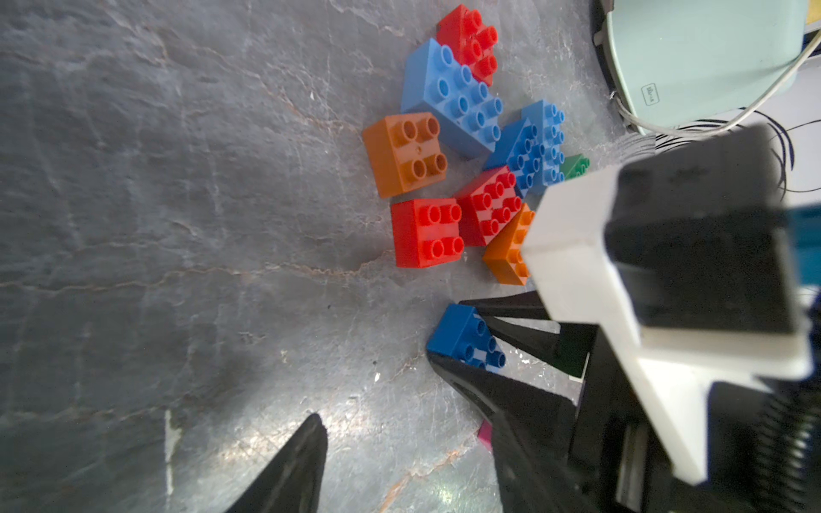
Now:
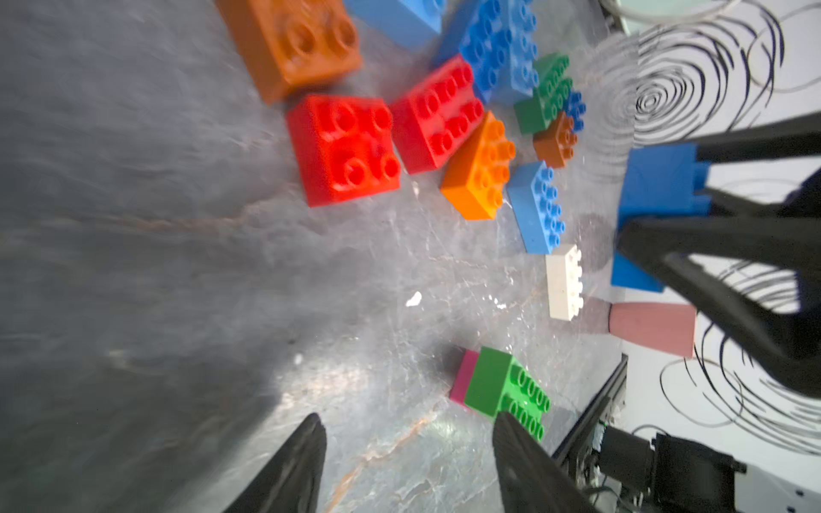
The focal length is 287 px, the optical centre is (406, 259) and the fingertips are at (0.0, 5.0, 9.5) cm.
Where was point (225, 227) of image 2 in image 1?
[349, 276]
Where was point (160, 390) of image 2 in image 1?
[300, 382]
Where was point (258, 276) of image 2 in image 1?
[362, 311]
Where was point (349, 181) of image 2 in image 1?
[433, 255]
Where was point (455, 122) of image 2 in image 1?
[500, 212]
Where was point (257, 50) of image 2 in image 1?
[388, 172]
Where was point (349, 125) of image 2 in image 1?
[436, 219]
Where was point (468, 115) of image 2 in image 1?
[510, 207]
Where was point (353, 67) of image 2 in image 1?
[440, 180]
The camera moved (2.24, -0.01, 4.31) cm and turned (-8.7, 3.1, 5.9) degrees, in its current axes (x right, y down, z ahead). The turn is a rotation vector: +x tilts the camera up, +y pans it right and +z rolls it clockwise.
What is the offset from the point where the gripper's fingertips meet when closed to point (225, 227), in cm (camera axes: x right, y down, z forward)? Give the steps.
In image 1: (349, 276)
Lens distortion: small
Without the rotation = (349, 276) rotated by (8.7, -3.1, -5.9) degrees = (332, 239)
Shift in x = 332 - 225 = 107 px
Pixels from centre = 332 - 406 = -74 px
Depth = (focal length * move right - pixels from centre * move ahead) / shift = (287 * 2.24 - (-74) * 4.31) / 107 = (642.88 - (-318.94)) / 107 = 961.82 / 107 = 9.0 cm
Right of the camera = (x - centre x) * depth / focal length = (225 - 406) * 9.0 / 287 = -5.7 cm
Down from the camera = (y - centre y) * depth / focal length = (227 - 259) * 9.0 / 287 = -1.0 cm
Offset = (right, down, depth) - fingertips = (-5.7, -1.0, 9.0) - (0.0, 5.0, 9.5) = (-5.7, -6.0, -0.5) cm
Between the fingers? no
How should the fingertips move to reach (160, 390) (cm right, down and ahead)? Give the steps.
In image 1: (300, 382)
Lens distortion: small
Without the rotation = (300, 382) rotated by (8.7, -3.1, -5.9) degrees = (299, 346)
Shift in x = 299 - 160 = 139 px
Pixels from centre = 299 - 406 = -107 px
Depth = (focal length * move right - pixels from centre * move ahead) / shift = (287 * 2.24 - (-107) * 4.31) / 139 = (642.88 - (-461.17)) / 139 = 1104.05 / 139 = 7.9 cm
Right of the camera ≈ -6.8 cm
Down from the camera ≈ 3.4 cm
Offset = (right, down, depth) - fingertips = (-6.8, 3.4, 7.9) - (0.0, 5.0, 9.5) = (-6.8, -1.6, -1.6) cm
Between the fingers? no
